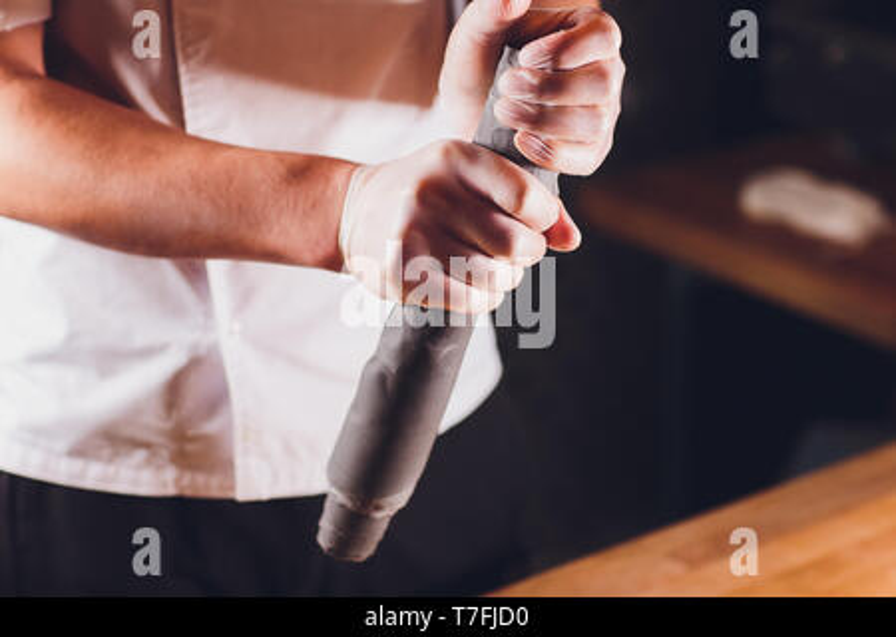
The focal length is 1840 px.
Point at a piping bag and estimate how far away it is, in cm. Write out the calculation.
Location: (401, 399)
Opposite edges: (337, 558), (516, 52)
Size in pixels = sqrt((516 - 337)^2 + (558 - 52)^2) = 537 px
Actual size: about 33.0 cm
Depth = focal length * actual size / size in pixels = 1840 * 33.0 / 537 = 113.1 cm
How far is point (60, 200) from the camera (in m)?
1.181
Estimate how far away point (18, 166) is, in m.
1.184
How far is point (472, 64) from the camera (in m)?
1.162
